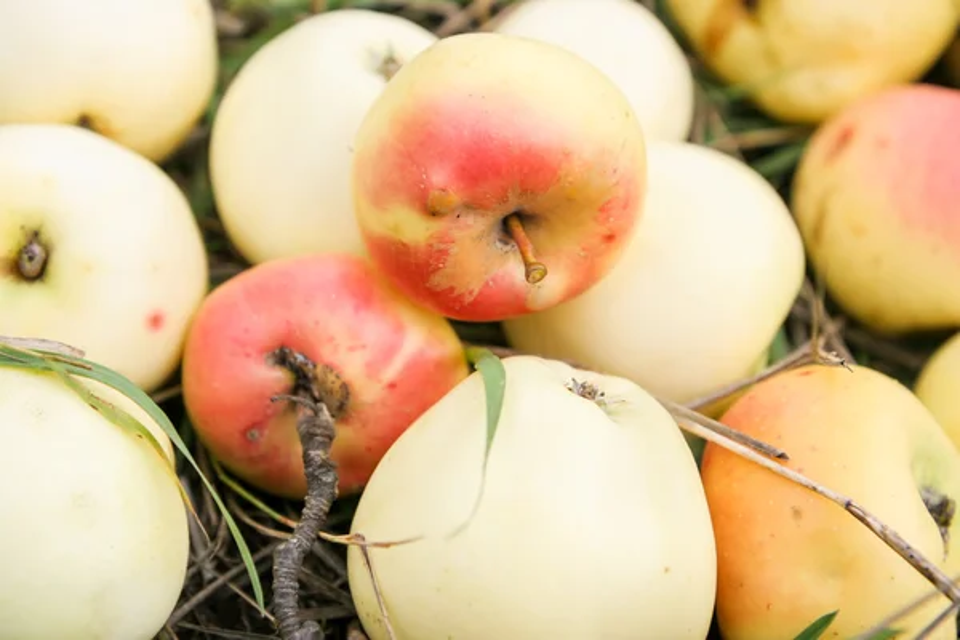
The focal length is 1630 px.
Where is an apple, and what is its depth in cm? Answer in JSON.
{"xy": [685, 282], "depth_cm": 37.7}
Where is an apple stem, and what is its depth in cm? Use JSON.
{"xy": [525, 250], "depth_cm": 33.4}
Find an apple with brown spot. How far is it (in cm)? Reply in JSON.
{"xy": [496, 176], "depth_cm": 32.7}
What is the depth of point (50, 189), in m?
0.35
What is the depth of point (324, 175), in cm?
38.3
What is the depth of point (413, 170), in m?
0.33
